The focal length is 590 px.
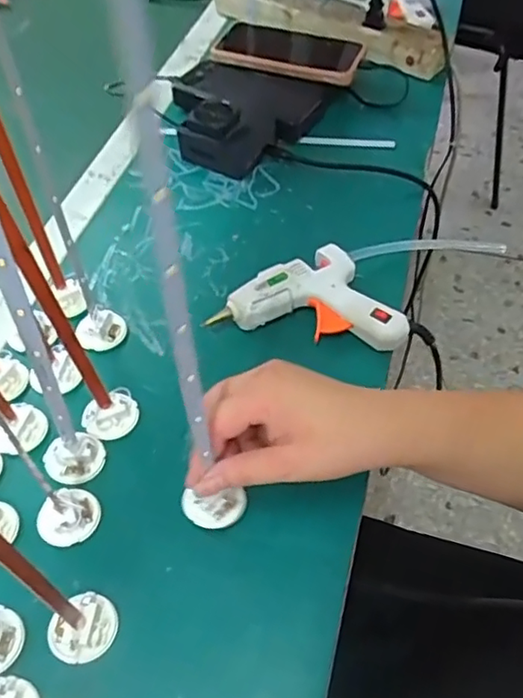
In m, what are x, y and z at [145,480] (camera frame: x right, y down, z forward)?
(-0.079, 0.092, 0.399)

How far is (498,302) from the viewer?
1.480 m

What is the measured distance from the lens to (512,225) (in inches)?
66.01

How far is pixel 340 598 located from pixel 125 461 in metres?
0.174

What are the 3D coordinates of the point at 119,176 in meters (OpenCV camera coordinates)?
(-0.137, -0.164, 0.610)

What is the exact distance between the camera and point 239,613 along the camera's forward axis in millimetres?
335

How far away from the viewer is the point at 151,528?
37.2 centimetres

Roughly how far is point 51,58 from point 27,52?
0.106 ft

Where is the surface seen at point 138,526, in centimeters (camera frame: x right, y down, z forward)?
(-7.9, 11.7, 37.3)

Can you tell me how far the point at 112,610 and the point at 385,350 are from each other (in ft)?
0.892

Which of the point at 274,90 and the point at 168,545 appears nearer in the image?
the point at 168,545

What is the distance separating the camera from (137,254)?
542mm

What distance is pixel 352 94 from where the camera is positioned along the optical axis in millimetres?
678

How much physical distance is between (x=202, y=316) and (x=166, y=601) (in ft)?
0.762

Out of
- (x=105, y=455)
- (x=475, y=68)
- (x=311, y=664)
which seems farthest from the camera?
(x=475, y=68)

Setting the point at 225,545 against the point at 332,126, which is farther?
the point at 332,126

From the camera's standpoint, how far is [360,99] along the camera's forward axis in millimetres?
680

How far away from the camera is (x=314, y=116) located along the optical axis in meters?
0.651

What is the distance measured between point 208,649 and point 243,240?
0.351m

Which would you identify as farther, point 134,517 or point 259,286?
point 259,286

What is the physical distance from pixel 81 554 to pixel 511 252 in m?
1.515

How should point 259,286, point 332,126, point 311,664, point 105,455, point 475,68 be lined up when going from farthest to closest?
point 475,68 > point 332,126 > point 259,286 > point 105,455 > point 311,664

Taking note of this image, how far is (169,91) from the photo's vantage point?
0.666 m
